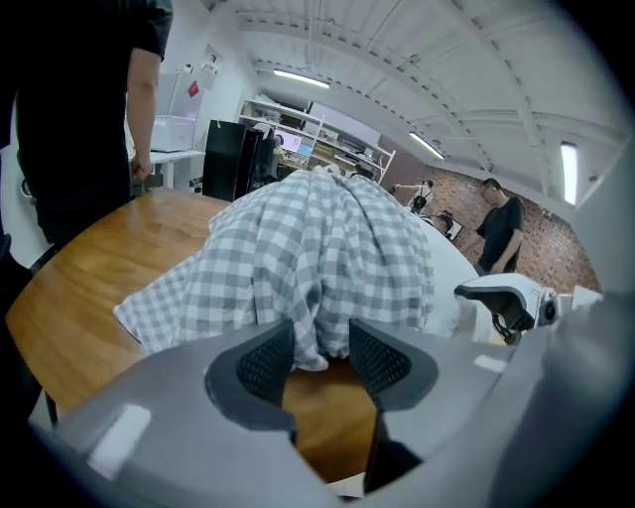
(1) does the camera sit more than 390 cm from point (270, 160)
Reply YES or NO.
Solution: NO
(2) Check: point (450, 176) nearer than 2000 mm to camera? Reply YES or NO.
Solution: NO
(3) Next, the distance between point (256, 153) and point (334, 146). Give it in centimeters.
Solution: 240.0 cm
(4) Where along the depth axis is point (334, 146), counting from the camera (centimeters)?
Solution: 304.9 cm
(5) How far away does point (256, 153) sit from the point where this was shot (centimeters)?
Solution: 133.4 cm
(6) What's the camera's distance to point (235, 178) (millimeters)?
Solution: 1133 mm
